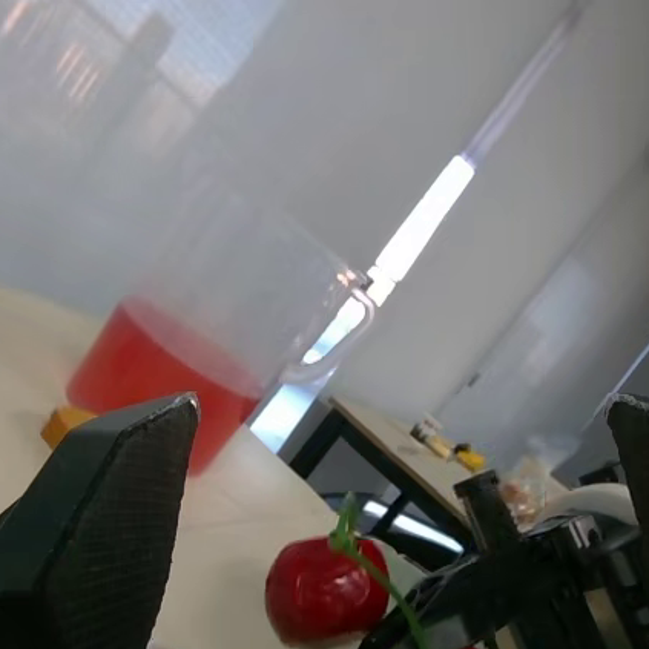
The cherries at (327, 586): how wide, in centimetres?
2.4 cm
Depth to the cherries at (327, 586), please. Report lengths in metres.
0.131 m
